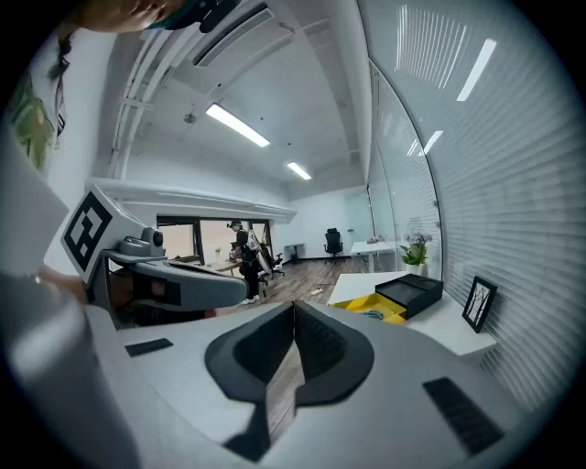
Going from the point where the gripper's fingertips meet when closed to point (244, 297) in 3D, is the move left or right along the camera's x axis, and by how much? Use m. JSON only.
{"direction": "left", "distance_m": 0.043}

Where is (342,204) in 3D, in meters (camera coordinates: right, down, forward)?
(1.679, -0.996, 4.640)

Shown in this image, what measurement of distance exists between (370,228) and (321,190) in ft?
7.130

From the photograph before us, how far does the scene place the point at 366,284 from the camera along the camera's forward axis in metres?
0.786

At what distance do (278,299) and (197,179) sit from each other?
2.876 m

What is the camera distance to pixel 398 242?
138.4 centimetres

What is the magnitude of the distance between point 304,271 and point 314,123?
382.8 cm

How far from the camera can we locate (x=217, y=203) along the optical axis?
2.748 metres

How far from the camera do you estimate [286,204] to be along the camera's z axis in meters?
5.380

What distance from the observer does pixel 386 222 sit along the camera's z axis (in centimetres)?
193.0

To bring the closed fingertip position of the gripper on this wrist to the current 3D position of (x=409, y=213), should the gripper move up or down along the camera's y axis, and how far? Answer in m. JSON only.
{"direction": "up", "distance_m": 0.213}

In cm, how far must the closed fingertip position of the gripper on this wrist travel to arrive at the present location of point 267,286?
331.7

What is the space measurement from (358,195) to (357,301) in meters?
4.541

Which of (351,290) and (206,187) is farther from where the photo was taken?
(206,187)

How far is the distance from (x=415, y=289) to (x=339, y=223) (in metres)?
4.425

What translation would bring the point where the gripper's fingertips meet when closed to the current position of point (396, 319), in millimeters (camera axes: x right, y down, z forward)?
(365, 249, 267)

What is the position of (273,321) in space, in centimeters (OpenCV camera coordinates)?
(-1.3, 5.3, 7.4)

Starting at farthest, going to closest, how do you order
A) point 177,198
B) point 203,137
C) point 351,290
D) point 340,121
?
point 340,121
point 203,137
point 177,198
point 351,290

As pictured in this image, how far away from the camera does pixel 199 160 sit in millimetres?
2407

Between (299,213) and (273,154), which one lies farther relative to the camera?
(299,213)

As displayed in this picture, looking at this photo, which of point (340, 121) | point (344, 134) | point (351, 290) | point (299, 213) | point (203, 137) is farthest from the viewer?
point (299, 213)

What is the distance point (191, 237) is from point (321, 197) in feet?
13.938

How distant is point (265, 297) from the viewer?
99.13 inches

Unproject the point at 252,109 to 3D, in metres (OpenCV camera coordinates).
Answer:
(-0.756, -2.200, 1.916)

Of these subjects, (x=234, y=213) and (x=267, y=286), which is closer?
(x=267, y=286)

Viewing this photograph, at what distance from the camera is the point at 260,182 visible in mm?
4140

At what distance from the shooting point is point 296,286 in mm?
2953
